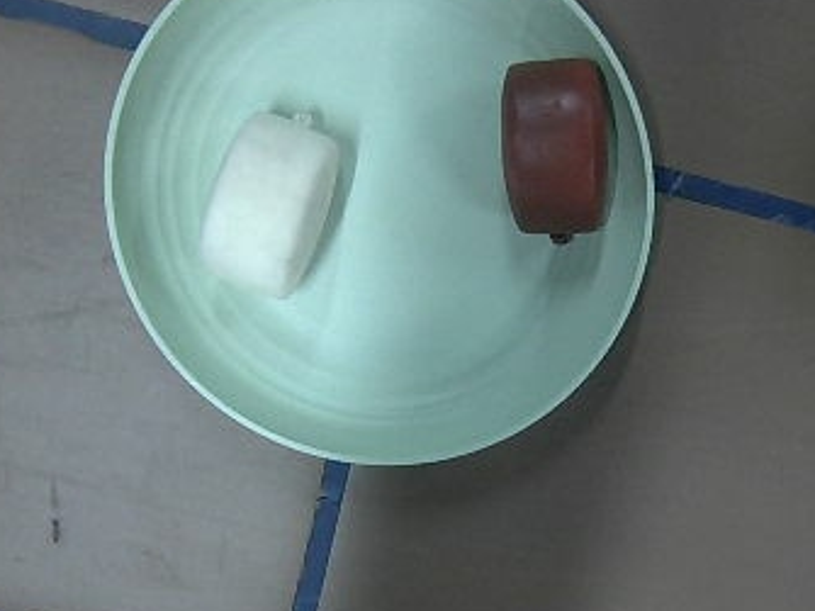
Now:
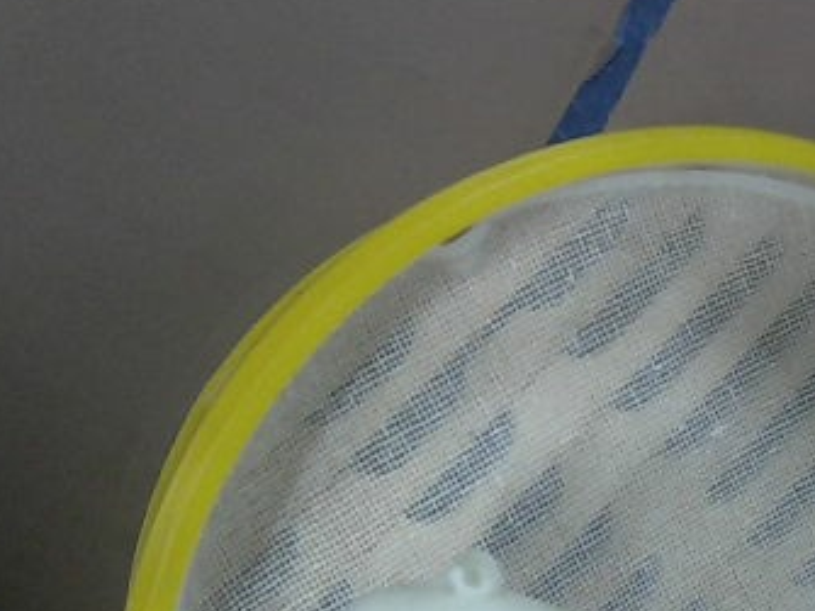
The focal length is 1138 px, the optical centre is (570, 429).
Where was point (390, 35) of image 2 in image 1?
out of view
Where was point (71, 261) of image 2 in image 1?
out of view
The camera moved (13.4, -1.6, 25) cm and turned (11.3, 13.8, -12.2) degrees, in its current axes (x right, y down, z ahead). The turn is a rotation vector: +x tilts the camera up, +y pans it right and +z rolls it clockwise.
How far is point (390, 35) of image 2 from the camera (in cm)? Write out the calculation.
Same point in image 1: out of view, so can't triangulate
Depth by eye ≈ 25.4 cm
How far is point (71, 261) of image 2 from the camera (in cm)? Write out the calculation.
Same point in image 1: out of view, so can't triangulate
Depth by eye ≈ 23.9 cm
